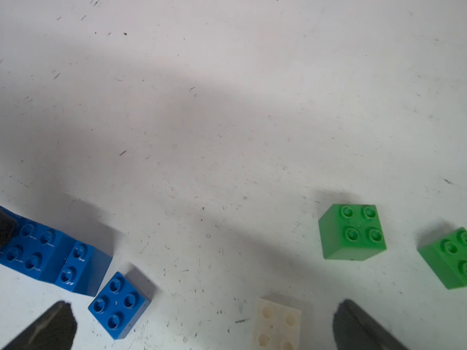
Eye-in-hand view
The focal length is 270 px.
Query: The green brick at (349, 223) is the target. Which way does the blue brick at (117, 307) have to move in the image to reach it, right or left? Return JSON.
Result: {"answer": "right"}
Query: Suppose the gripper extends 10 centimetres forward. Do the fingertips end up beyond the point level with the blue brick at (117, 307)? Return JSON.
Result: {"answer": true}
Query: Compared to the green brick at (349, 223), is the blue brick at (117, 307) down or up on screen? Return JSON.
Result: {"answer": "down"}
